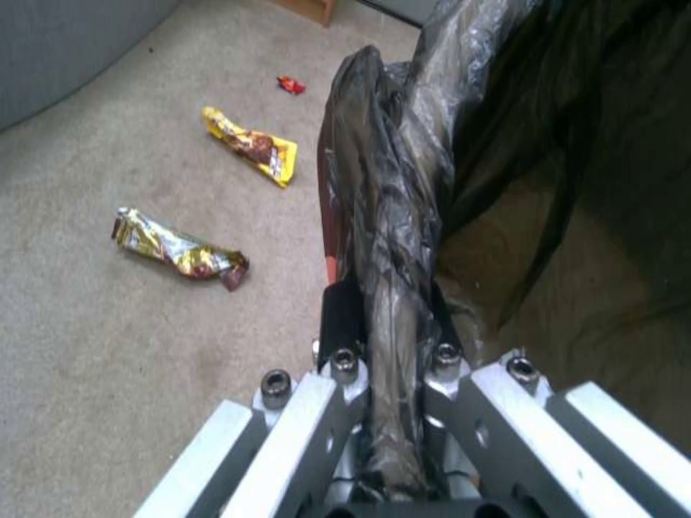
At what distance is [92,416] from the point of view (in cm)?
41.0

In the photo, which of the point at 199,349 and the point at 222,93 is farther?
the point at 222,93

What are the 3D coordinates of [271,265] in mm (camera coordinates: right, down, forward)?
(-124, 1, 603)

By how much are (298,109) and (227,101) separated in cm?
17.2

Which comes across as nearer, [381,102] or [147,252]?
[381,102]

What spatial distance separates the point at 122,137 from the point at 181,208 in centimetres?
17.8

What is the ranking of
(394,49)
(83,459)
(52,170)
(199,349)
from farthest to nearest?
(394,49) > (52,170) > (199,349) > (83,459)

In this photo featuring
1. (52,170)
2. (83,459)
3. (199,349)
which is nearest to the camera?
(83,459)

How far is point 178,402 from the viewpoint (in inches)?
17.69

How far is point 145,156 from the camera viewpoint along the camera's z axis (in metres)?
0.650

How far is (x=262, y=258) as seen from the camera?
0.606 meters

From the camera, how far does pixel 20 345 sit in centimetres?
42.2

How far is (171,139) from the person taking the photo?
698 millimetres

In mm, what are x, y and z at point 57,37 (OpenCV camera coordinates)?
(-510, -306, 630)

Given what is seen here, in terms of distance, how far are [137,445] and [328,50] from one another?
1.011 meters

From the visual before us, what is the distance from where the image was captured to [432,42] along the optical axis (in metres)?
0.142

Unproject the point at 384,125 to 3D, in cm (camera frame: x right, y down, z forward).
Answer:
(1.5, -3.9, 13.3)

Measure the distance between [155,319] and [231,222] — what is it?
0.188 metres

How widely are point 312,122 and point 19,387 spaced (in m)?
0.672

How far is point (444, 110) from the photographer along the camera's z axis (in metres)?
0.134

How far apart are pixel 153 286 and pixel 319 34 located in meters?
0.914

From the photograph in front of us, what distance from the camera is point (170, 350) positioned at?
48.0 cm
